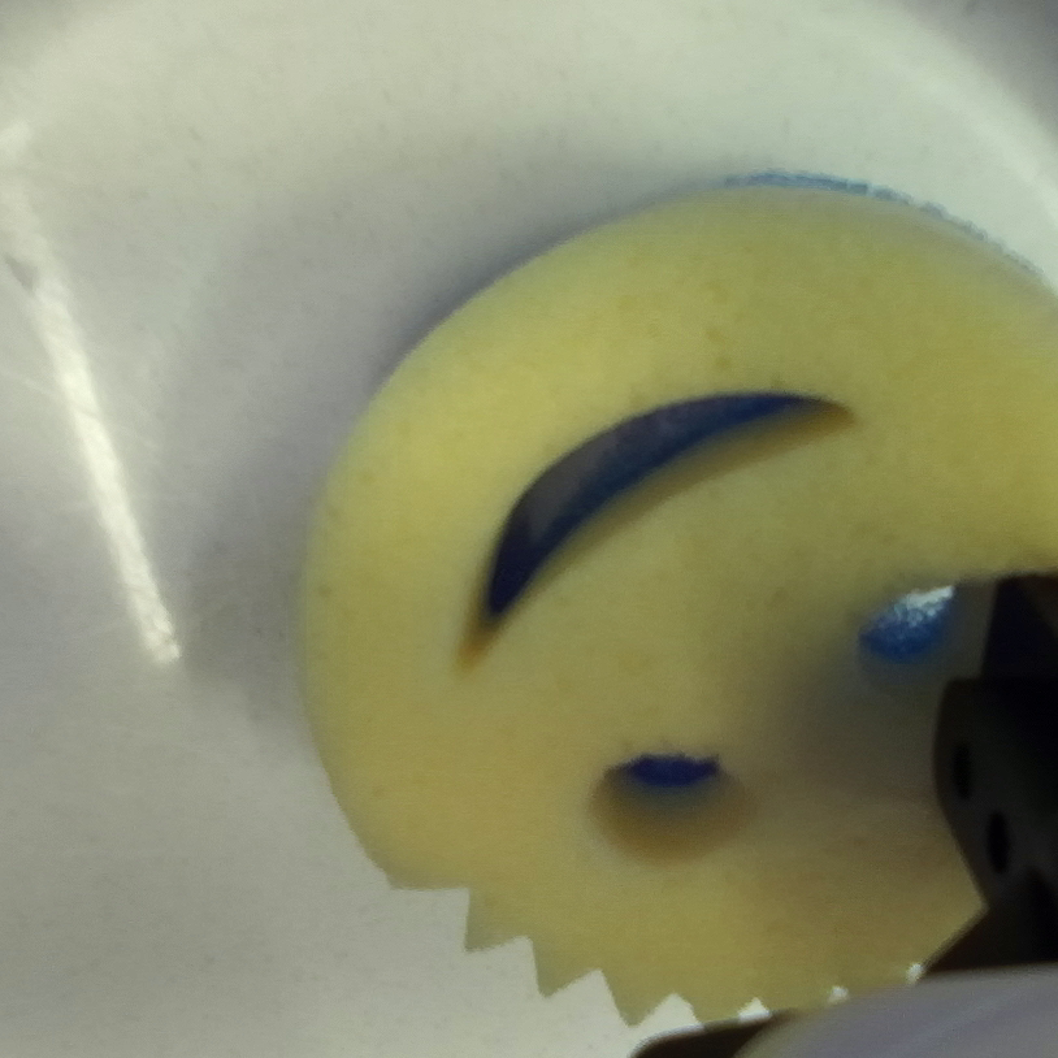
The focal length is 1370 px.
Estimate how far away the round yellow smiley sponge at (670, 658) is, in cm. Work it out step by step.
Physical size ≈ 9.5 cm
Edges: (506, 941), (925, 221)
Apparent size = √((925 - 506)² + (941 - 221)²) = 833 px
Distance = focal length · physical size / apparent size = 1370 · 9.5 / 833 = 15.6 cm
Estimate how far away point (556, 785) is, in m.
0.162
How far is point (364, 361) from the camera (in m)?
0.184
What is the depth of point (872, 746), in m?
0.158
